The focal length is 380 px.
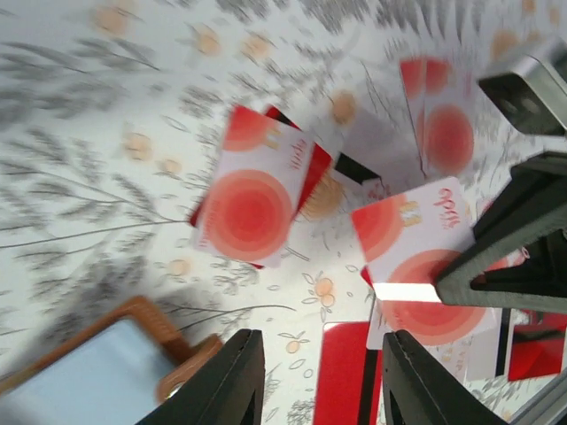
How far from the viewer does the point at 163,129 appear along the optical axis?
0.209 m

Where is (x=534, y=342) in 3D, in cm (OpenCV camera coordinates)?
(23.9, 12.4, 34.2)

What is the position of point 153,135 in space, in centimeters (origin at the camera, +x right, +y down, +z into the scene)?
(-6.7, -4.0, 20.7)

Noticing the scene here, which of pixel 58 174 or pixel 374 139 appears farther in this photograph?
pixel 374 139

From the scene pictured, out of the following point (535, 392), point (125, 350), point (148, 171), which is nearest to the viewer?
point (125, 350)

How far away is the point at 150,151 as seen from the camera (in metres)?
0.207

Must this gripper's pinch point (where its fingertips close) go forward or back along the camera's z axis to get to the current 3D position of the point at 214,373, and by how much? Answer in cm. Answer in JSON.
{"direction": "back", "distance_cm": 2.3}

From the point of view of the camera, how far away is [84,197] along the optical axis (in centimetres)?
19.7

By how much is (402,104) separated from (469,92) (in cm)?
7.1

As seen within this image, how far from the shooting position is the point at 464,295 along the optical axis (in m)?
0.179

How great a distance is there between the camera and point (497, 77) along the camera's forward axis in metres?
0.171

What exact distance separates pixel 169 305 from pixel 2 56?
0.140m

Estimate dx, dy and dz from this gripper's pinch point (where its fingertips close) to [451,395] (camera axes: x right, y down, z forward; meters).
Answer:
(0.016, -0.005, -0.037)

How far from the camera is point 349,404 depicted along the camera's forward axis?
0.264 m

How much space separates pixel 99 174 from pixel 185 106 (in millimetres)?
56

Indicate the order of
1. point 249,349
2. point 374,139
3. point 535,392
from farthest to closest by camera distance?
point 535,392 → point 374,139 → point 249,349

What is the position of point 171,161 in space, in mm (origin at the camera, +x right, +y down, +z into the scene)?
(-59, -27, 211)

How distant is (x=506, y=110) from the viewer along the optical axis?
18.7 centimetres

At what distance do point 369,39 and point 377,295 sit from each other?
17.2 cm

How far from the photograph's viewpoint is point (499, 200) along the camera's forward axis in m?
0.187

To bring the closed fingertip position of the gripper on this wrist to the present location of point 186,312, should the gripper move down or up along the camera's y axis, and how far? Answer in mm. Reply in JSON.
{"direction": "down", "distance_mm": 22}

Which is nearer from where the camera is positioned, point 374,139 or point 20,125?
point 20,125

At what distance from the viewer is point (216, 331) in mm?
226

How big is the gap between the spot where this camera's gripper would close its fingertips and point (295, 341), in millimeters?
158

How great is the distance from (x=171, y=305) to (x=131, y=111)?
10.4 centimetres

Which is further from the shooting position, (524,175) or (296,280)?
(296,280)

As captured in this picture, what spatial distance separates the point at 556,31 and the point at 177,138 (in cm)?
35.9
